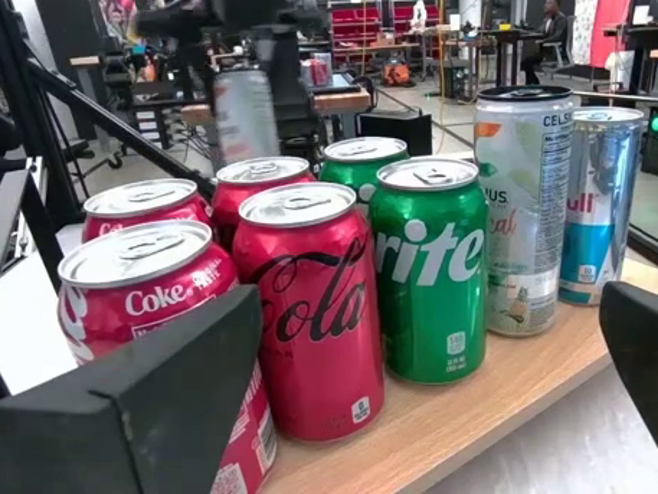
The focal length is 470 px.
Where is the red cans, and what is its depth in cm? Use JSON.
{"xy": [310, 307], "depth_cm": 20.9}
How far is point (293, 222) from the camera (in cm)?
19.7
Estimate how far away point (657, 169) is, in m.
3.520
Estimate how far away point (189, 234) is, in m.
0.191
